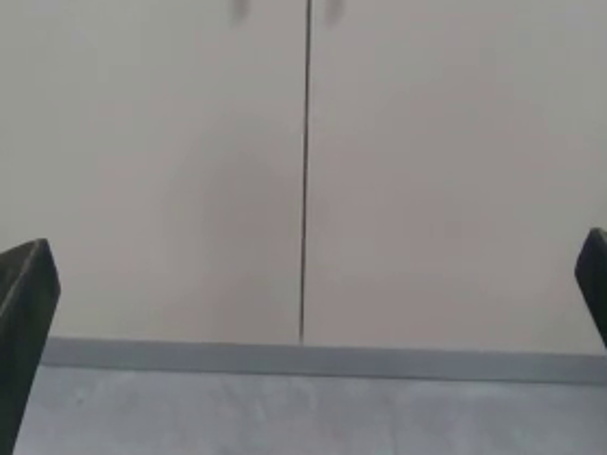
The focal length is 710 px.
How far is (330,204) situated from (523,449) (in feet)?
1.37

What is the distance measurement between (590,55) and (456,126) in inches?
5.07

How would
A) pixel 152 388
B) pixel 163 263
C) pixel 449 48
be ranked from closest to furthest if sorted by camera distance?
pixel 449 48
pixel 163 263
pixel 152 388

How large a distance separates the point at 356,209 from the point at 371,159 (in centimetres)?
6.3

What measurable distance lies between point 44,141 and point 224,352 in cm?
38.5

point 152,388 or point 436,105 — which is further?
point 152,388

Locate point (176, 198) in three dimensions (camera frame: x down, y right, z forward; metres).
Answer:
(-0.029, -0.133, 0.732)

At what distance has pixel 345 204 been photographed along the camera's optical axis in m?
0.74

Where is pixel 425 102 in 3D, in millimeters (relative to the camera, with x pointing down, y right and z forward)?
(-114, 113, 667)

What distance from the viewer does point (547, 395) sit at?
3.121 ft

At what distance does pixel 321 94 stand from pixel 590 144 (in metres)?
0.27

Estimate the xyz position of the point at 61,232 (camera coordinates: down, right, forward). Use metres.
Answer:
(0.007, -0.267, 0.761)

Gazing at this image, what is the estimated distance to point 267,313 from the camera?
0.84 meters

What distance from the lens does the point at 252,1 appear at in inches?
24.00

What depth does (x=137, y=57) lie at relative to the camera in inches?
25.14

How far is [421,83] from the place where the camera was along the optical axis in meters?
0.66

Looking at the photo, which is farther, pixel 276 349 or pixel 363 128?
pixel 276 349

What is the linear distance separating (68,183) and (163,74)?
0.17 metres

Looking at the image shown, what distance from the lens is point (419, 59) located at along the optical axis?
2.107ft

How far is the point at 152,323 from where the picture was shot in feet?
2.78

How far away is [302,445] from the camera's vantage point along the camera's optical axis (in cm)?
87.2

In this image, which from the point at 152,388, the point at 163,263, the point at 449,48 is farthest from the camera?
the point at 152,388

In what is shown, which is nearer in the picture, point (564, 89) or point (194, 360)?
point (564, 89)
